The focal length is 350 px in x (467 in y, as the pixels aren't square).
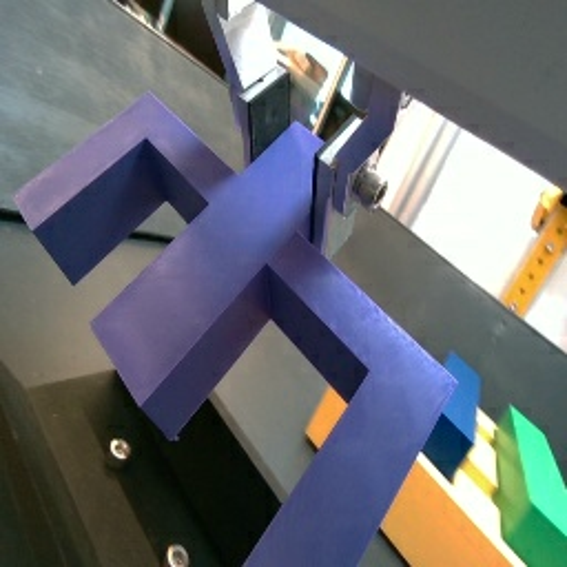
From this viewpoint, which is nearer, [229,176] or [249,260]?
[249,260]

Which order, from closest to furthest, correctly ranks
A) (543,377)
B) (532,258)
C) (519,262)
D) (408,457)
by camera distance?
(408,457) < (543,377) < (532,258) < (519,262)

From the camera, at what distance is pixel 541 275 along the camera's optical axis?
0.51 m

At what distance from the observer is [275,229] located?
17.9 centimetres

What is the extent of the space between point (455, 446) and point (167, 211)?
33.2 centimetres

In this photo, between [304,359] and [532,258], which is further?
[532,258]

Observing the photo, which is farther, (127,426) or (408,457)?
(127,426)

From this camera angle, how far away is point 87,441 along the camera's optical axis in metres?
0.17

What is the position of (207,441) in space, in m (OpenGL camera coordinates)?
(-0.036, -0.061, -0.175)

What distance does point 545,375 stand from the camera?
1.483 feet

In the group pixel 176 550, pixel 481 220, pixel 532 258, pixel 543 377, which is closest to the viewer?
pixel 176 550

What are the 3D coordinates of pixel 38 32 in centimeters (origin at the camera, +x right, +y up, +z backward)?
(-21.4, 16.9, -30.7)

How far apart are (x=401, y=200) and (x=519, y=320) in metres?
0.27

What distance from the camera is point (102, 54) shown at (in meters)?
0.36

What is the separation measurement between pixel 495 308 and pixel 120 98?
52.5cm

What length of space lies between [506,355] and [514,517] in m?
0.29

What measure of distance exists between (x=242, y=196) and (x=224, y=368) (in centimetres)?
7.0

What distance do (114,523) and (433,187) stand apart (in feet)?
2.10

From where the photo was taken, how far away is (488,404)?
47.1 cm

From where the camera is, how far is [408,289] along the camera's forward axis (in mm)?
536

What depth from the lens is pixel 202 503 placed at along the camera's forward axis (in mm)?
177

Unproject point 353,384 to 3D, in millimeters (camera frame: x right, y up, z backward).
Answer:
(36, -36, -162)

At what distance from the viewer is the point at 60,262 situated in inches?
8.26
